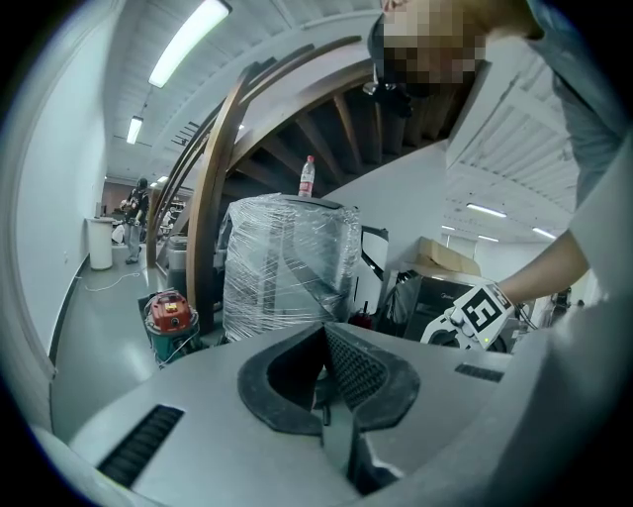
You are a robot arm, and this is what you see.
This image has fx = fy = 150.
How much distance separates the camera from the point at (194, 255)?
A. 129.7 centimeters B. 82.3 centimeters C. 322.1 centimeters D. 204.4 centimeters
B
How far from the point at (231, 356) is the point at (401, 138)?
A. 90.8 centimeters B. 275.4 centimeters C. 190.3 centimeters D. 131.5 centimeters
C
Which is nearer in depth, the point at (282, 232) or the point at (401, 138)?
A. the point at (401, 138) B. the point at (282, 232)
B
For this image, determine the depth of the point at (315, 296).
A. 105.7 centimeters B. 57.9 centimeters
B
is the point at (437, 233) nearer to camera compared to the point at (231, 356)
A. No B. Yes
A
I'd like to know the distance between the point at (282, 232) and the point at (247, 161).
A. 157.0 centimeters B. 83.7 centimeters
B
